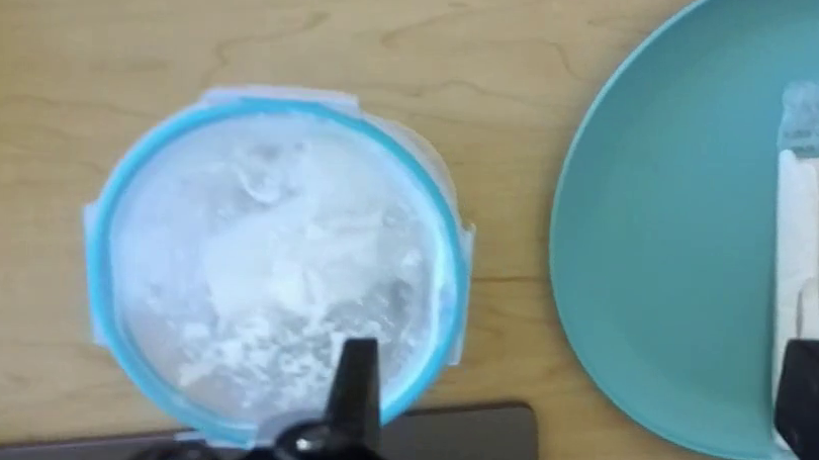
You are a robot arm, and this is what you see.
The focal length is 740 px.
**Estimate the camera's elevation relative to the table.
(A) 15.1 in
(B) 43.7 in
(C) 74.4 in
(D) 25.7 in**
(A)

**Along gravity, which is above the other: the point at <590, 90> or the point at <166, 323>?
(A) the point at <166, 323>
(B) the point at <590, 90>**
(A)

